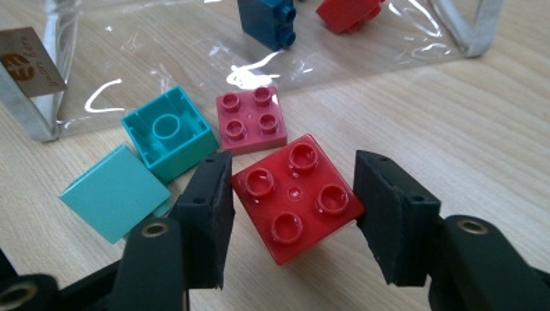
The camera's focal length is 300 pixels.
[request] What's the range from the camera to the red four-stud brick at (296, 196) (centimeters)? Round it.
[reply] 8
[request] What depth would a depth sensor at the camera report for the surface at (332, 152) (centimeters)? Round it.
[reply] 15
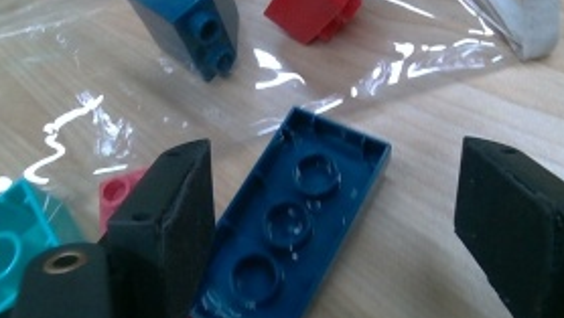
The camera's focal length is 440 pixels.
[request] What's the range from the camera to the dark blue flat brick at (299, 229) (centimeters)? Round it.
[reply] 12
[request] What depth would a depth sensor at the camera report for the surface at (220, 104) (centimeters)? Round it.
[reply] 15
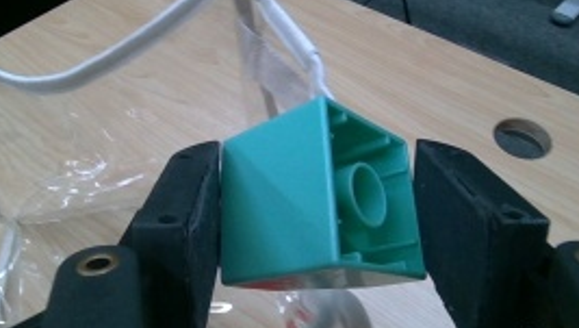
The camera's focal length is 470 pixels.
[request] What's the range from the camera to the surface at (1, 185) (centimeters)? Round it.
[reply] 42
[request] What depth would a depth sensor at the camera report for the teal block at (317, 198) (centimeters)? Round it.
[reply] 8
